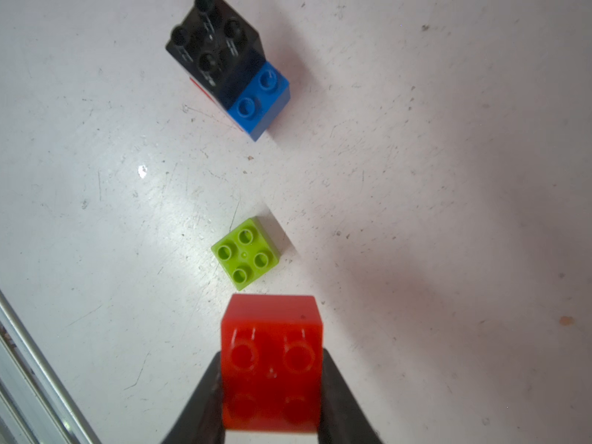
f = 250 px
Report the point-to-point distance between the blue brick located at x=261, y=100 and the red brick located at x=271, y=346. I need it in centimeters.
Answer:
Approx. 10.8cm.
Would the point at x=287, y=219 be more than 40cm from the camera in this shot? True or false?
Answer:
False.
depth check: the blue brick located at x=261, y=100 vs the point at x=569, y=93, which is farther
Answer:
The point at x=569, y=93.
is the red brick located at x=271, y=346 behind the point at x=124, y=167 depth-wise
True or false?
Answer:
False.
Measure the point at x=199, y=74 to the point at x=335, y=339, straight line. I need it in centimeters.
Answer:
Approx. 16.9cm.
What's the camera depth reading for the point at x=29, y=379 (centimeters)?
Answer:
Approx. 18.3cm.
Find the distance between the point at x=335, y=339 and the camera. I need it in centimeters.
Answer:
Approx. 17.6cm.
